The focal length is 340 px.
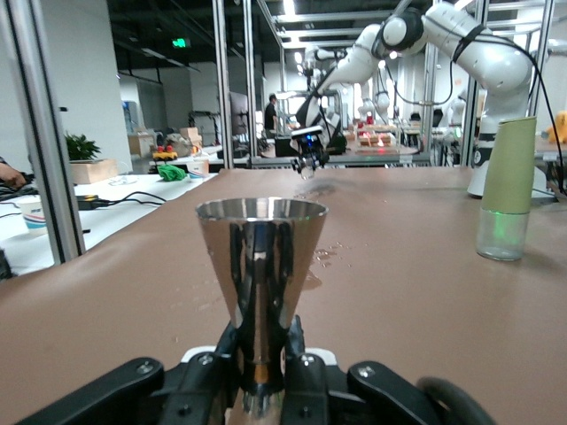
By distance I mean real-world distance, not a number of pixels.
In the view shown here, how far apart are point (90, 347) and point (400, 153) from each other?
2.215m

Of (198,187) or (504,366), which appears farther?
(198,187)

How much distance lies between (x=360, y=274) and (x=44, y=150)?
55.4 cm

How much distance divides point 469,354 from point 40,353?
470 mm

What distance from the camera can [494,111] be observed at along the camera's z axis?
0.945 metres

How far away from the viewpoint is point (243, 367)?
13.2cm

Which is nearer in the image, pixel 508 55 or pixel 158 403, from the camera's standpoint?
pixel 158 403

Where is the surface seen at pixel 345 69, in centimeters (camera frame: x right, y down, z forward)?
(21.3, -52.9, 123.4)

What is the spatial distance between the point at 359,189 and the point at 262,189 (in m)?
0.351

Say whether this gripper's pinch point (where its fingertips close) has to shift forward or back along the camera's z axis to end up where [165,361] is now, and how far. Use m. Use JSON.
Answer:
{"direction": "forward", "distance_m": 0.198}

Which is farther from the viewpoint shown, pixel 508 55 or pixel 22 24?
pixel 508 55

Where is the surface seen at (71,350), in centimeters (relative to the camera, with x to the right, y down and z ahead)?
(-24.4, 15.2, 38.6)

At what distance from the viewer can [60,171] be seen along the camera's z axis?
1.901 feet

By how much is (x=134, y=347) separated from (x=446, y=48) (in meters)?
1.088

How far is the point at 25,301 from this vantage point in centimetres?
49.0

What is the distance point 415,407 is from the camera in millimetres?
93

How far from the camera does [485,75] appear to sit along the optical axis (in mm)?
913

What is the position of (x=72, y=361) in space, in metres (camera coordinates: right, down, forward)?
(-0.231, 0.157, 0.367)

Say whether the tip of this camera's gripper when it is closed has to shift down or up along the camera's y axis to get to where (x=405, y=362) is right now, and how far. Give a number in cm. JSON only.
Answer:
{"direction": "down", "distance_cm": 8.8}

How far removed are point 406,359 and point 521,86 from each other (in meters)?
0.882

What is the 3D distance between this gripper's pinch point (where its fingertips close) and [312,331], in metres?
0.258

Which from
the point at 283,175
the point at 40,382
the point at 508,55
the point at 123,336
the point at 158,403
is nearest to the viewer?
the point at 158,403

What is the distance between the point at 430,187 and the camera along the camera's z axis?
47.64 inches

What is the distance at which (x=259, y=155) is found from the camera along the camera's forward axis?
2.435 meters

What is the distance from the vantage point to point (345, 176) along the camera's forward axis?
1486 mm

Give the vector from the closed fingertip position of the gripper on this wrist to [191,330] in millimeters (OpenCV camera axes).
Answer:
(-104, 77, 252)

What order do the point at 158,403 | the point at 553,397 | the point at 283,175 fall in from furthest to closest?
the point at 283,175 → the point at 553,397 → the point at 158,403
